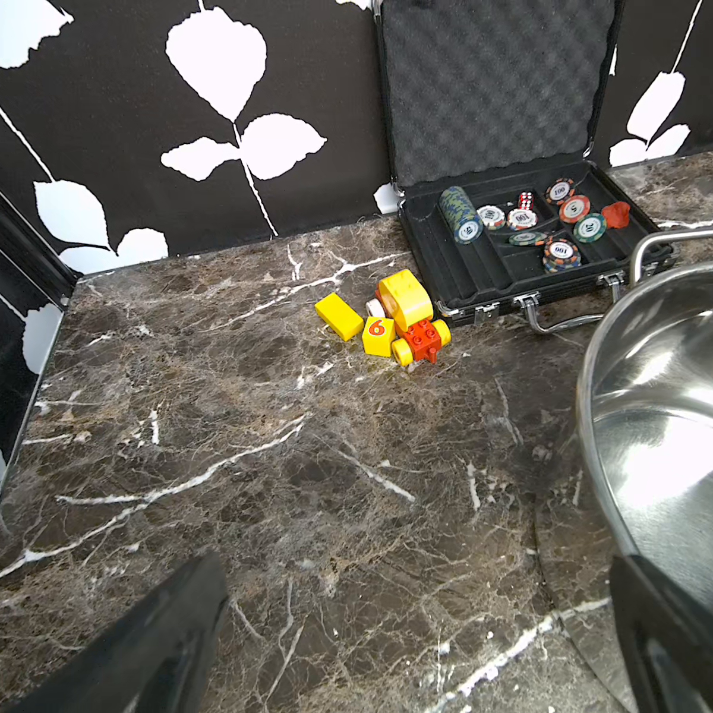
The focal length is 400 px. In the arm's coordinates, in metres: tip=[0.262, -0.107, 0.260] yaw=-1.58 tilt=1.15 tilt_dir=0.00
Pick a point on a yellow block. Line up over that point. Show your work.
Yellow block: pixel (343, 320)
Going straight down, the gripper lands at: (427, 654)
Gap right in the picture ≈ -0.089 m
Gap up in the picture ≈ 0.289 m
Picture right, in the arm's axes = (cos(yaw), sin(yaw)) = (cos(-1.58), sin(-1.58)) = (-0.009, -1.000)
Picture up, in the arm's axes = (-sin(yaw), cos(yaw)) = (1.000, -0.009)
Move = gap right × picture right + gap up × picture up = -0.089 × (-0.009, -1.000) + 0.289 × (1.000, -0.009) = (0.290, 0.086) m
Target = tip + move = (0.262, -0.107) + (0.290, 0.086) = (0.552, -0.021) m
Length of the move = √(0.290² + 0.086²) = 0.302 m
Lined up before moving (within 0.02 m)? 0.302 ≥ 0.02, so no
